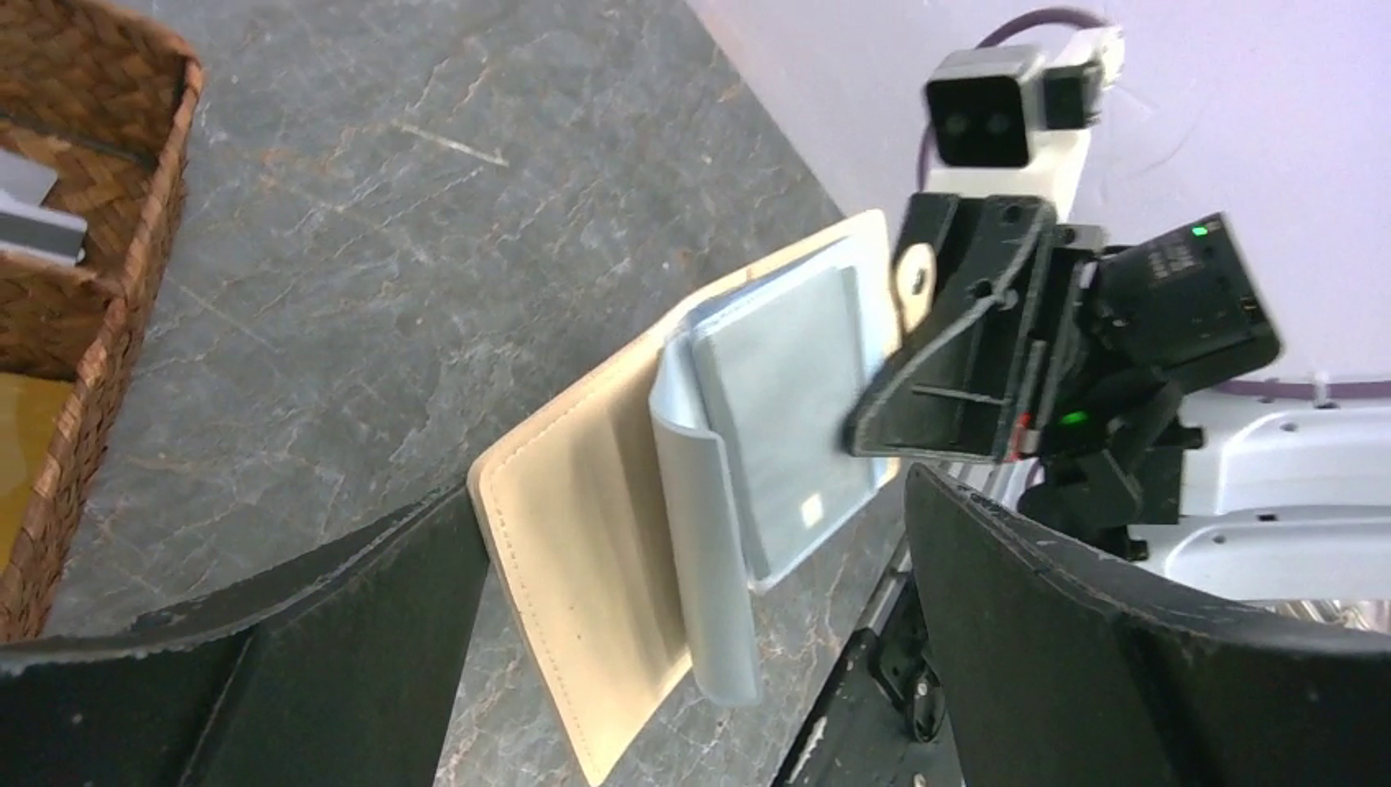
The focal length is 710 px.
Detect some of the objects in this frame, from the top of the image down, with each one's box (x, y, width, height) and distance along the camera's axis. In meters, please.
- brown wicker basket: [0, 0, 202, 641], 0.268 m
- gray plastic object: [650, 238, 244, 469], 0.193 m
- yellow object: [0, 374, 72, 193], 0.234 m

